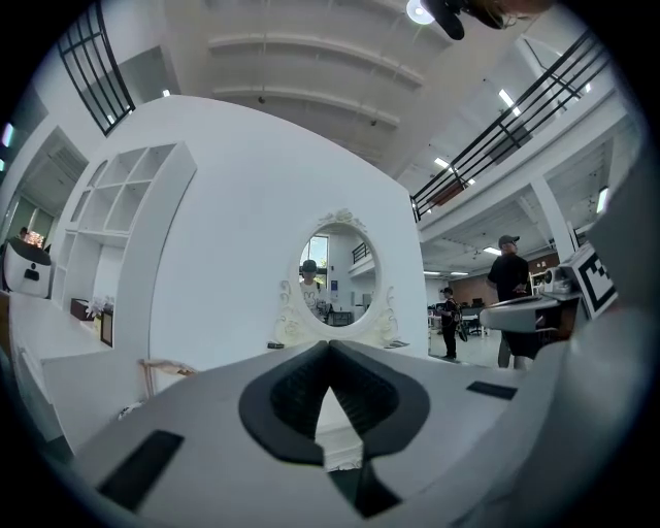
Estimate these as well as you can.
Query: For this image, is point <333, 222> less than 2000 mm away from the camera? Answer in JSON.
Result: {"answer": true}
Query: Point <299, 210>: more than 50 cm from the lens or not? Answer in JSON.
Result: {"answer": true}
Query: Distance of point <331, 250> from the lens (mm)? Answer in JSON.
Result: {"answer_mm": 876}
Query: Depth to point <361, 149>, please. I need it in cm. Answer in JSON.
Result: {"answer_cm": 447.0}
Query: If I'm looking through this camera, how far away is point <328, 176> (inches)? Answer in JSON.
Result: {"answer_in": 39.6}
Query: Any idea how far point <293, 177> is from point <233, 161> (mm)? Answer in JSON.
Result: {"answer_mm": 462}
